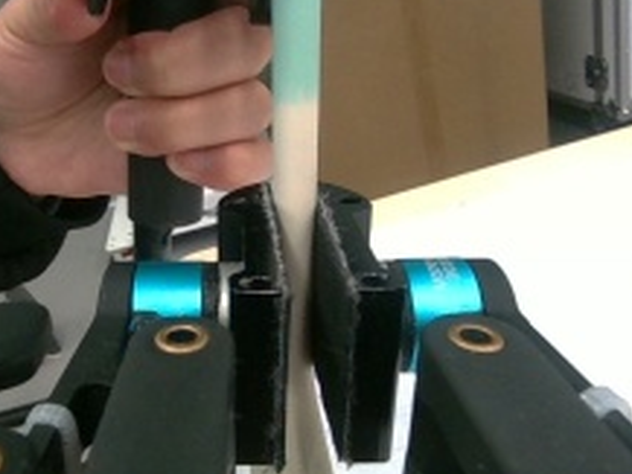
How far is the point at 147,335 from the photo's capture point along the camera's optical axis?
68 mm

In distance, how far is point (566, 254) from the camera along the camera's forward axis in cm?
44.2

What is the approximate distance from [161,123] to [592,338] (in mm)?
285

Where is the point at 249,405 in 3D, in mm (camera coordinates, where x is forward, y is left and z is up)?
(82, 9, -22)

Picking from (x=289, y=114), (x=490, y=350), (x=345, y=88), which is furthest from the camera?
(x=345, y=88)

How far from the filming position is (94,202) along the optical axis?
237mm

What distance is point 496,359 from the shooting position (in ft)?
0.227

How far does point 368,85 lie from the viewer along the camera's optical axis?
1832 millimetres

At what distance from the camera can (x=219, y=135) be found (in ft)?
0.553

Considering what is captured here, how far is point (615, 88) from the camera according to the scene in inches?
85.34

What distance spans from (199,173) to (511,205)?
39.7cm

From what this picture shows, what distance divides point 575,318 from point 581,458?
1.136ft

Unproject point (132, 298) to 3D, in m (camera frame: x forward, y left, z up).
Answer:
(0.081, 0.024, -0.008)

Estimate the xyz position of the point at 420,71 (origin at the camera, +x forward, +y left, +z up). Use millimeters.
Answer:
(1868, -294, 479)

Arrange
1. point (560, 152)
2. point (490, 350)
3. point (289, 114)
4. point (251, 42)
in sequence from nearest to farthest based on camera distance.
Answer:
point (490, 350)
point (289, 114)
point (251, 42)
point (560, 152)

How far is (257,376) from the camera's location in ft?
0.265

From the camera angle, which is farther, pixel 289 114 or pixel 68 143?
pixel 68 143

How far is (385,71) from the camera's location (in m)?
1.833

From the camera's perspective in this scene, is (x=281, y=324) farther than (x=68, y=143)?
No

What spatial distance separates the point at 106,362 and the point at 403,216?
480mm

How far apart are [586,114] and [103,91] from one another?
2.400 meters

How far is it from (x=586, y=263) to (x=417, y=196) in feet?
0.591

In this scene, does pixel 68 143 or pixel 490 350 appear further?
pixel 68 143
